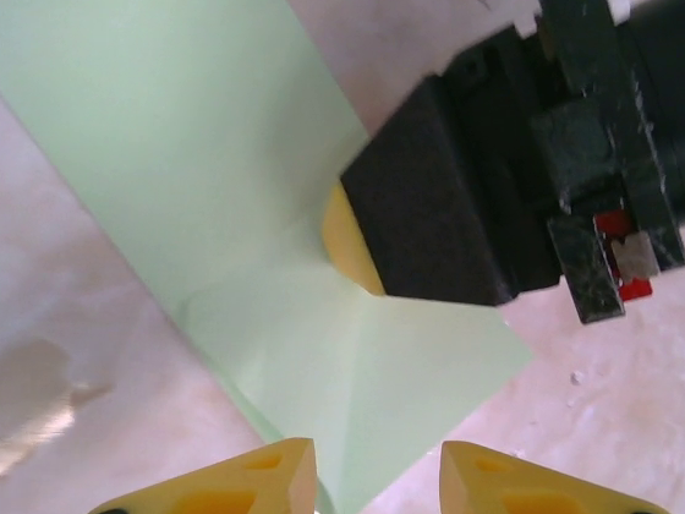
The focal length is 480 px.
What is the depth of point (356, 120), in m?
0.18
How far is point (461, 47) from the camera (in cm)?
19.9
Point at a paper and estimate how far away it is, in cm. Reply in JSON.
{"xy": [188, 108], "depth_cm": 15.5}
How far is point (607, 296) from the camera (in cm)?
9.6
